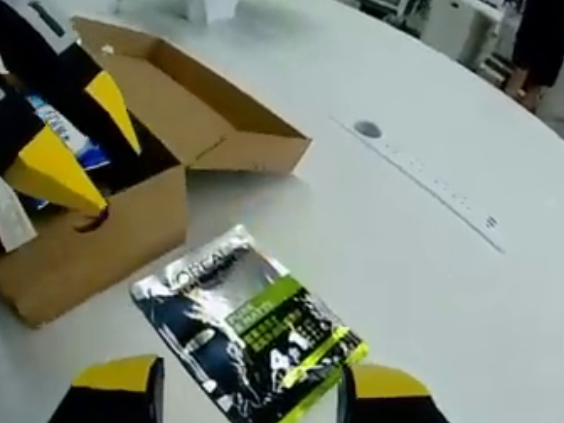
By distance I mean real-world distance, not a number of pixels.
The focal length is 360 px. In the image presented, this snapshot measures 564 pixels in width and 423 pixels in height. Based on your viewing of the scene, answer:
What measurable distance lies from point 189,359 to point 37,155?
0.180m

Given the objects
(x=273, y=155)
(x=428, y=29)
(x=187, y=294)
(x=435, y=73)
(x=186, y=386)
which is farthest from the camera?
(x=428, y=29)

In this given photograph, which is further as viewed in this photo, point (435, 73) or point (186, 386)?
point (435, 73)

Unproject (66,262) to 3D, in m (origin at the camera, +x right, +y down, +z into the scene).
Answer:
(-0.142, 0.036, 0.204)

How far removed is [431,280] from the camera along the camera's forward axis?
0.330m

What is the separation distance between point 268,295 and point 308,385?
8.1 cm

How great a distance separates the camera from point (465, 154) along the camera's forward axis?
512 millimetres

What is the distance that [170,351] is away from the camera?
238 mm

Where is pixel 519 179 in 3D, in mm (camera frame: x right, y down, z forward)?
(406, -48, 507)

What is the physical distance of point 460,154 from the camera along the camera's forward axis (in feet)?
1.666

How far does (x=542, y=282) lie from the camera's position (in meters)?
0.360

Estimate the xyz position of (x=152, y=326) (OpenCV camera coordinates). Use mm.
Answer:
(-96, 88, 248)

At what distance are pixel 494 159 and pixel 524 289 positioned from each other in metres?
0.263

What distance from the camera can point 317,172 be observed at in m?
0.403

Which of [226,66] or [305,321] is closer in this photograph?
[305,321]

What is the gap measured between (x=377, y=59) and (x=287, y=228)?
540mm

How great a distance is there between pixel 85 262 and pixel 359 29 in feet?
2.888

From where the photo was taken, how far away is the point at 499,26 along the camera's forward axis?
2.321 m

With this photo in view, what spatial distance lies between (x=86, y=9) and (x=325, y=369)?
893 mm

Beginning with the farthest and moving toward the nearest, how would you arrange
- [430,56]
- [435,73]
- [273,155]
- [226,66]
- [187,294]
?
1. [430,56]
2. [435,73]
3. [226,66]
4. [273,155]
5. [187,294]

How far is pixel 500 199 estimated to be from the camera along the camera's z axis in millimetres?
452

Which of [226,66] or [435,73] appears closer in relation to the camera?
[226,66]

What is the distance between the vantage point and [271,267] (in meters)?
0.307
